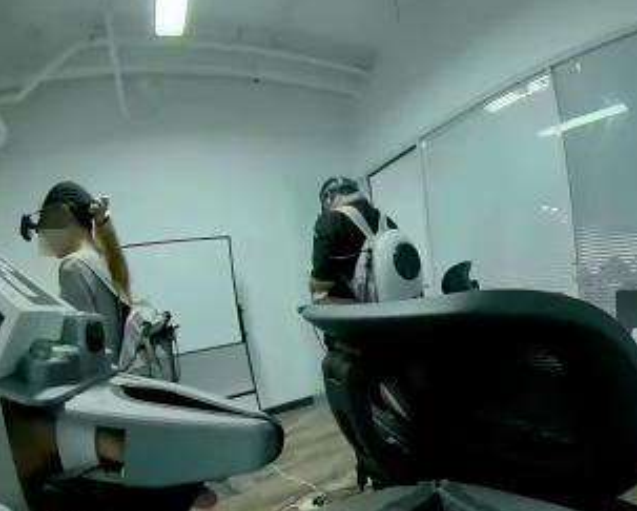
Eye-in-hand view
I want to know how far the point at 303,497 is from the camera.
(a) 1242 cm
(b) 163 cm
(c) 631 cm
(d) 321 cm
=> (b) 163 cm
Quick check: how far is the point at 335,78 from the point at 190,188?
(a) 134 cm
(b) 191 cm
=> (b) 191 cm
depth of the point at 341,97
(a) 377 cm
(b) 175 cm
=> (a) 377 cm
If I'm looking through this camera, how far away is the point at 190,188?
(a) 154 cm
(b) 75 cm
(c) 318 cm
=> (c) 318 cm
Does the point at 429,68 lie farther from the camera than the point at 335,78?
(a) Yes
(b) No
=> (b) No
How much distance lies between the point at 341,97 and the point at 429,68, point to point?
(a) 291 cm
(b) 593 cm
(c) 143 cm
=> (c) 143 cm
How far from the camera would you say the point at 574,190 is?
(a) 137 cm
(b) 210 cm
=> (a) 137 cm
